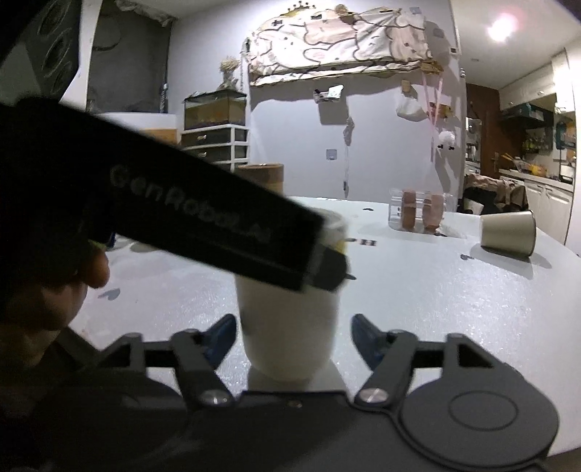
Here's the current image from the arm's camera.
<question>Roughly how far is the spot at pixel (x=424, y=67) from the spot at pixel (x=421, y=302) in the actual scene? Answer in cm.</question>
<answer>approx. 124.8 centimetres</answer>
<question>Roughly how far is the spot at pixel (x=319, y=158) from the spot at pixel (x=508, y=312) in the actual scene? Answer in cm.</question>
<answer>approx. 125.7 centimetres</answer>
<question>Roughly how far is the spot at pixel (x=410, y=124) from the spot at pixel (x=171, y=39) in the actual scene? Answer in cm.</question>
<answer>approx. 171.1 centimetres</answer>
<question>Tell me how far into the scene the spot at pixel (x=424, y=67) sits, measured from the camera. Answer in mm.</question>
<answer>approx. 949 millimetres</answer>
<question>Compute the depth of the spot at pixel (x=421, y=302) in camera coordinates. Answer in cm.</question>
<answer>approx. 25.6 centimetres</answer>
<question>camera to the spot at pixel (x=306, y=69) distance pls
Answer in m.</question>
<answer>approx. 1.148 metres</answer>
